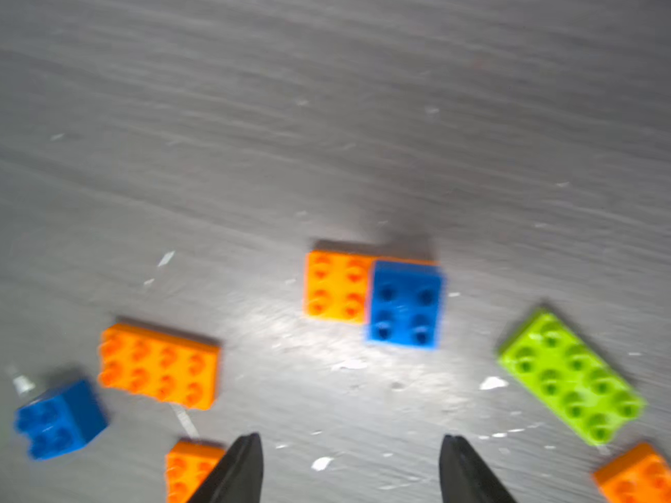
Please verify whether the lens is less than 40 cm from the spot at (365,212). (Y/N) Y
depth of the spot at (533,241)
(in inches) Somewhere near 6 in.
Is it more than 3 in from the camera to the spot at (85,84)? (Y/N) Y
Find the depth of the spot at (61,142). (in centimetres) About 19 cm.
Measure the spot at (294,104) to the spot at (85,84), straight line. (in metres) Roughly 0.11 m in a straight line.
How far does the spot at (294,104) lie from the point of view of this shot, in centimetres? Roughly 17 cm.
